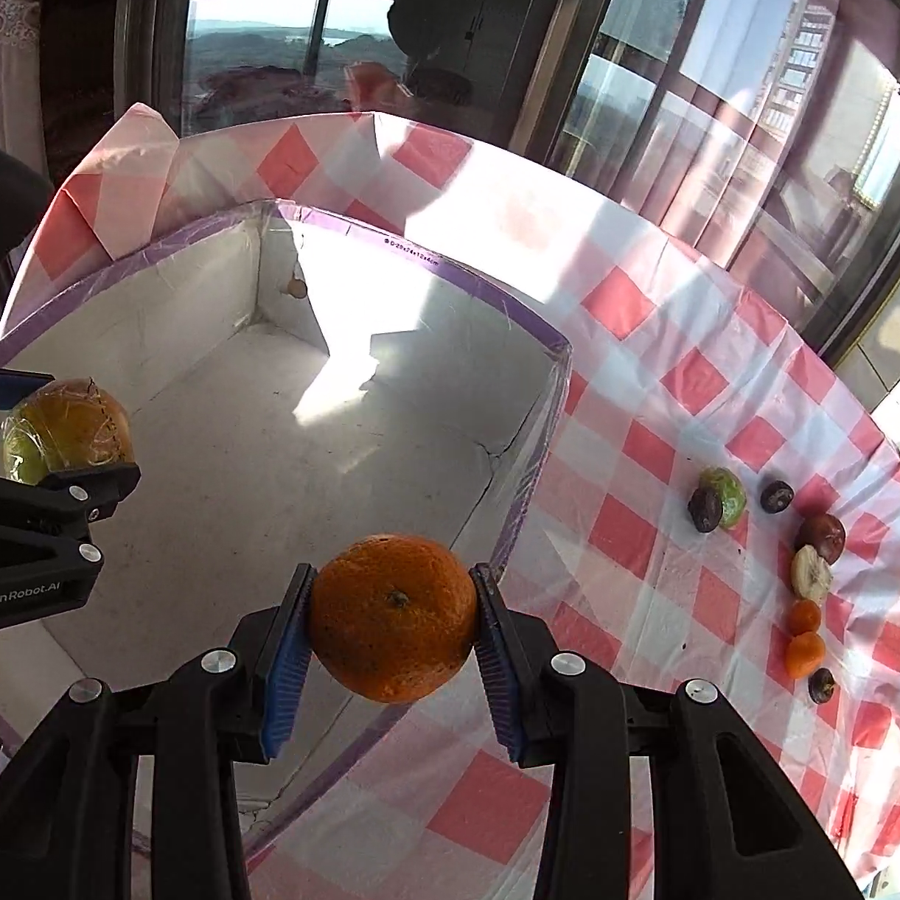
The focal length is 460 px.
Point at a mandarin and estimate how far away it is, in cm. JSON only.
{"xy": [391, 620], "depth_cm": 9.2}
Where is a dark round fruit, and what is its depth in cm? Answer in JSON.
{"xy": [706, 500], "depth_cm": 32.6}
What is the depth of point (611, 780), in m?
0.047
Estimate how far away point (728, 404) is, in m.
0.365
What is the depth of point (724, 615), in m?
0.293
